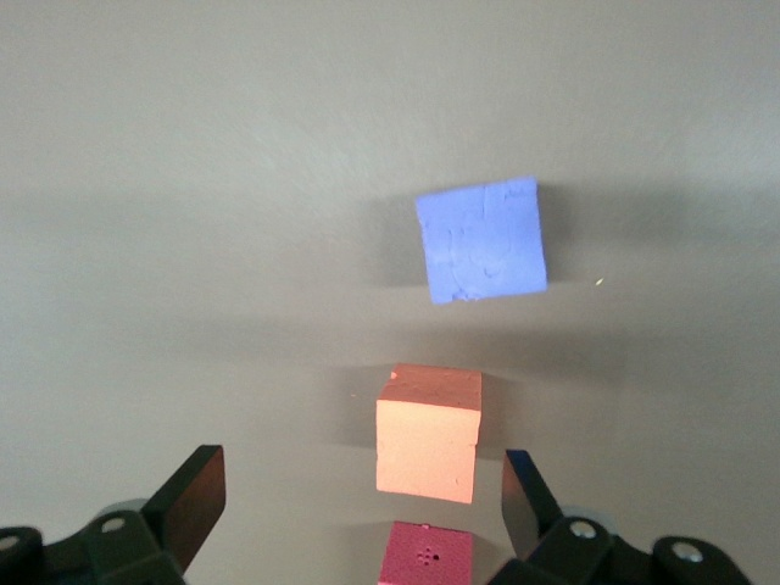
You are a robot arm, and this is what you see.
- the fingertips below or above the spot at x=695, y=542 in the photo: above
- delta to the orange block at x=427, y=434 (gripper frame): 2.9 centimetres to the right, 2.6 centimetres down, 10.6 centimetres forward
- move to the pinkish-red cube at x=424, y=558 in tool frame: 3.2 centimetres to the right, 13.3 centimetres down, 15.2 centimetres forward
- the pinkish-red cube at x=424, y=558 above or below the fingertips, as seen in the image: below
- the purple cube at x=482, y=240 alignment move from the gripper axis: 5.6 centimetres to the right, 8.4 centimetres up
